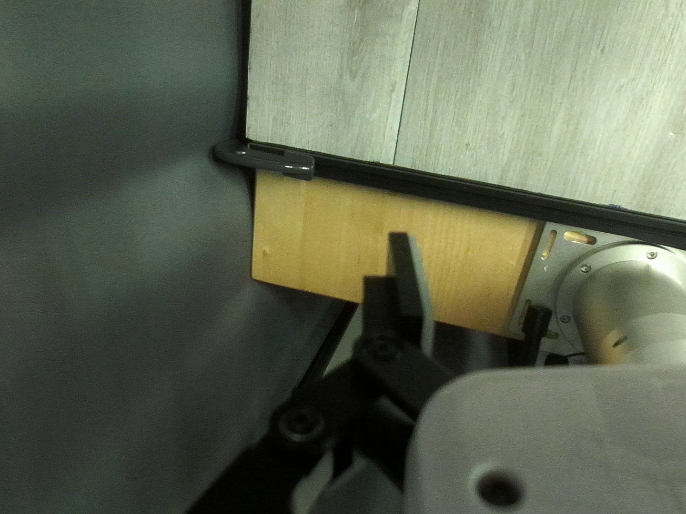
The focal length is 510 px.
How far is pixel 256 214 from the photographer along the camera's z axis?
56.6cm

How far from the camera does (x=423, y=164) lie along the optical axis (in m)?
0.496

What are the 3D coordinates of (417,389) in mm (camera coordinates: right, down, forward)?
(14, 25, 96)

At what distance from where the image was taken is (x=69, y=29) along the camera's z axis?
0.333 metres

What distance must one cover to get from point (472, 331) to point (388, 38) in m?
0.334

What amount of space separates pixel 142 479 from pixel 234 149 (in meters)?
0.319

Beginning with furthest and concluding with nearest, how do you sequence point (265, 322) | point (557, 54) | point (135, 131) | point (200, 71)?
1. point (265, 322)
2. point (200, 71)
3. point (557, 54)
4. point (135, 131)

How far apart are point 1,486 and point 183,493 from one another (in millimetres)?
226

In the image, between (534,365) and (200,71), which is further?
(534,365)

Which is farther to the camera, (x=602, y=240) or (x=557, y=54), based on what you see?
(x=602, y=240)

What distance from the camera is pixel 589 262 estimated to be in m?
0.475

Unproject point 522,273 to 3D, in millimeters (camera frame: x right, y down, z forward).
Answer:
(178, 16, 506)

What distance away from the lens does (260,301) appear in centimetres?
62.1

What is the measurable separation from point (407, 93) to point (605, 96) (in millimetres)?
170

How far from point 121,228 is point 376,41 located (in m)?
0.275

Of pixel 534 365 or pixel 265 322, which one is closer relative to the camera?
pixel 534 365

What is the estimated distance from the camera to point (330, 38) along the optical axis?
1.563ft

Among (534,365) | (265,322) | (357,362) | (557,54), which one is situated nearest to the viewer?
(357,362)

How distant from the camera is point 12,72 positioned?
0.995ft

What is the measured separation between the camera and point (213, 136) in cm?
49.2

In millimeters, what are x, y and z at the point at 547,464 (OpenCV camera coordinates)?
(27, 28, 68)

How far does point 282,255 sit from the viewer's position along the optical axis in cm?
57.6
